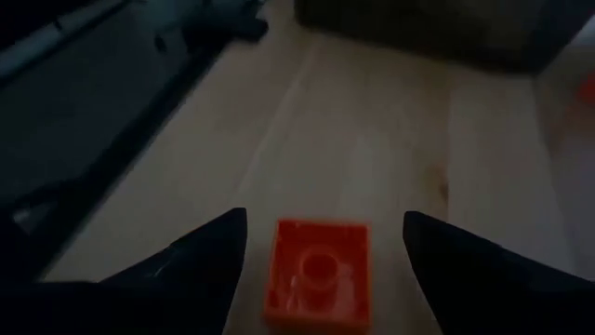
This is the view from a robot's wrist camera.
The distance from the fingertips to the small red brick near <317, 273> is 0.8 in.
